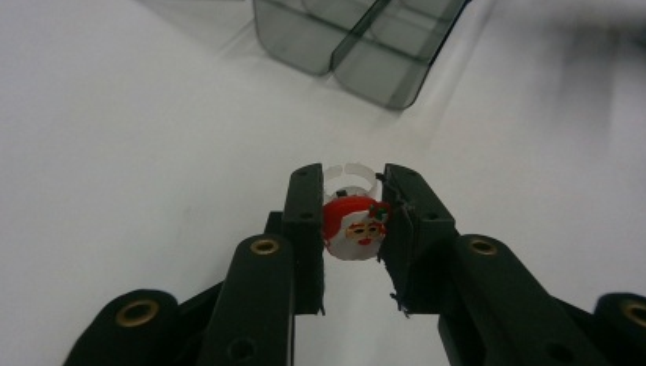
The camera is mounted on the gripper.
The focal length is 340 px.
The depth of pixel (274, 98) exceeds that of pixel (470, 222) by 3.6 centimetres.
The depth of pixel (535, 54) exceeds that of pixel (414, 146) by 6.1 centimetres.
The depth of pixel (140, 38) exceeds that of pixel (505, 237) by 5.9 centimetres.
Straight-line distance, pixel (414, 146) to pixel (359, 324): 11.6 centimetres.
In the real scene, pixel (470, 222) and pixel (535, 54) are separated by 18.0 centimetres, point to point.
The estimated depth of pixel (359, 324) from the camera is 16.3 centimetres.
